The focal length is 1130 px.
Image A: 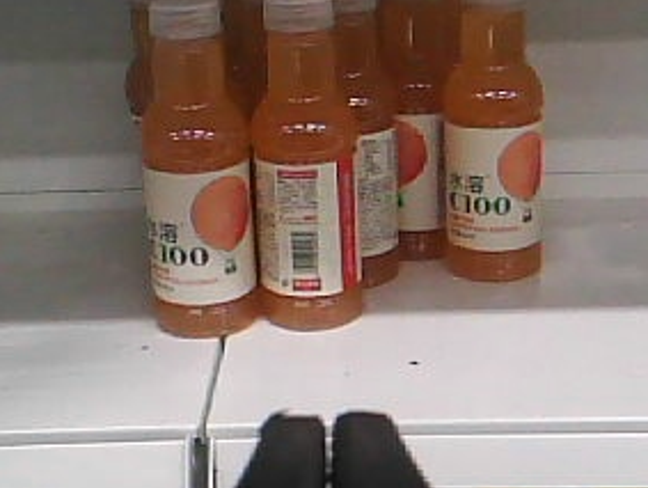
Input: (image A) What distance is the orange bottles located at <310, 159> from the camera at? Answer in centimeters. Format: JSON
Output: {"result_cm": 64.3}
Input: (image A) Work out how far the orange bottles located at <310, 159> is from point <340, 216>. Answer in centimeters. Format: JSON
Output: {"result_cm": 4.0}
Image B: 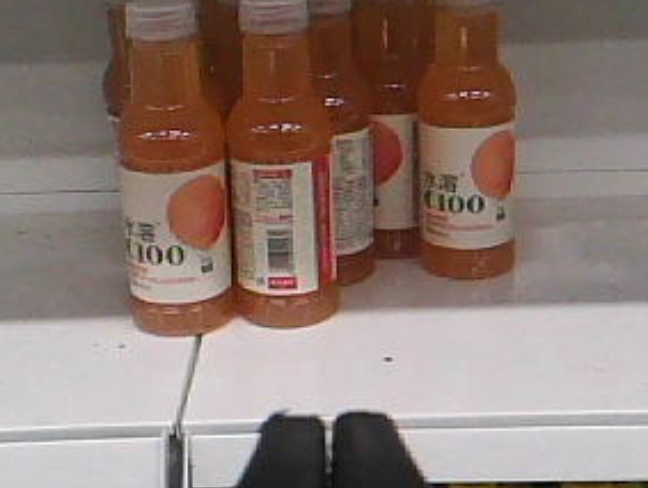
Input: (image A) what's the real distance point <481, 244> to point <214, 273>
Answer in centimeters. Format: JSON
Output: {"result_cm": 18.1}
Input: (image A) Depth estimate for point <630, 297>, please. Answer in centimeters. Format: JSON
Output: {"result_cm": 71.3}
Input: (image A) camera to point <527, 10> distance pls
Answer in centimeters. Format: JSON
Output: {"result_cm": 84.5}
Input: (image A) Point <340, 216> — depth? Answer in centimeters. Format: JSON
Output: {"result_cm": 66.0}
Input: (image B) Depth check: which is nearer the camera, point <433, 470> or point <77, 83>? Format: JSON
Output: {"result": "point <433, 470>"}
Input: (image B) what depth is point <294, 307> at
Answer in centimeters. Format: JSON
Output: {"result_cm": 68.3}
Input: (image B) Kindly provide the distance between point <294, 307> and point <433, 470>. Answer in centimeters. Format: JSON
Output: {"result_cm": 14.5}
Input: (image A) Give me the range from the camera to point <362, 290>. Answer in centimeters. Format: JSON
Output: {"result_cm": 70.0}
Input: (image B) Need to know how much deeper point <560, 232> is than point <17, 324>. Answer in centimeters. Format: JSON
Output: {"result_cm": 11.1}
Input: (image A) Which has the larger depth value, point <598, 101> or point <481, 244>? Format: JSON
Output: {"result": "point <598, 101>"}
